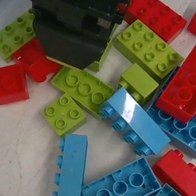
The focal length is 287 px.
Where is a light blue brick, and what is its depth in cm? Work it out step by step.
Position in the image: (72, 170)
Edge pixels: (60, 169), (83, 172)
Size in pixels = sqrt((83 - 60)^2 + (172 - 169)^2) = 23 px
Physical size ≈ 2.1 cm
Depth = focal length * physical size / size in pixels = 287 * 2.1 / 23 = 26.2 cm
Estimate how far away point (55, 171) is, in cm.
27.7
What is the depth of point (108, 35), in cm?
21.4
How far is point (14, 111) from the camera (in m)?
0.295
